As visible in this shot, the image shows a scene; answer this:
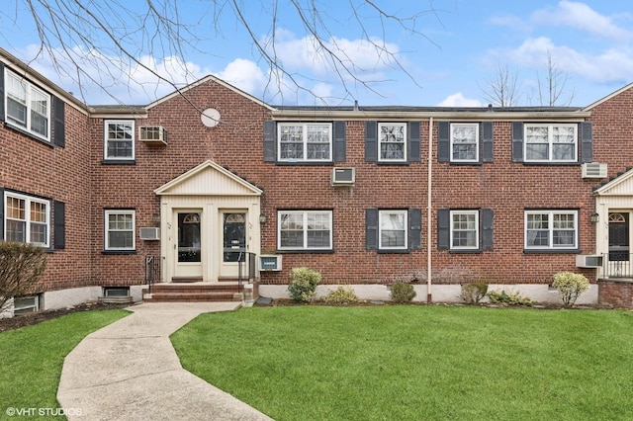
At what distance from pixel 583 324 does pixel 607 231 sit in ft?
19.6

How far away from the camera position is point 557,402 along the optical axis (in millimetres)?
4254

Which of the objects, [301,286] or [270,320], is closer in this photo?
[270,320]

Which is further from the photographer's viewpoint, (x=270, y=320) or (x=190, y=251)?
(x=190, y=251)

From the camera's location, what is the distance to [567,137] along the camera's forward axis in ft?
40.5

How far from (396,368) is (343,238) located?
7.12m

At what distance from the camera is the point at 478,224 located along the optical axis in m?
12.3

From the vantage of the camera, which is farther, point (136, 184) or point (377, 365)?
point (136, 184)

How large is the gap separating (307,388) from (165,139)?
943 centimetres

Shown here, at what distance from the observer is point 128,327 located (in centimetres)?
708

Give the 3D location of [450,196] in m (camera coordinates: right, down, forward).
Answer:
(3.87, -0.41, 12.26)

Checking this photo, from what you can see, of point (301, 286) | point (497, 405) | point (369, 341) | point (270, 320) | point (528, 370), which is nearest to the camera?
point (497, 405)

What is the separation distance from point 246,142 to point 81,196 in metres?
4.69

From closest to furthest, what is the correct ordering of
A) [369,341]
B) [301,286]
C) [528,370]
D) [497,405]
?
1. [497,405]
2. [528,370]
3. [369,341]
4. [301,286]

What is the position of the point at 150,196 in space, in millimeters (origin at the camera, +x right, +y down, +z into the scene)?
(-4668, -404, 11961)

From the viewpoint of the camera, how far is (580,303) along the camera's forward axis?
11.9 metres

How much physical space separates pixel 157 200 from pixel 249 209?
2.59 meters

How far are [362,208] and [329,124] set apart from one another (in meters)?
2.60

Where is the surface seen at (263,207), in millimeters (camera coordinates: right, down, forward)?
(-1506, -99, 12086)

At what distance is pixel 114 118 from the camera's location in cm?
1195

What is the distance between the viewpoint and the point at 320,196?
1216cm

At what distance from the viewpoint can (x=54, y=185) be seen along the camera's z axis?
1028cm

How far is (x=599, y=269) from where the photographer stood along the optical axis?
476 inches
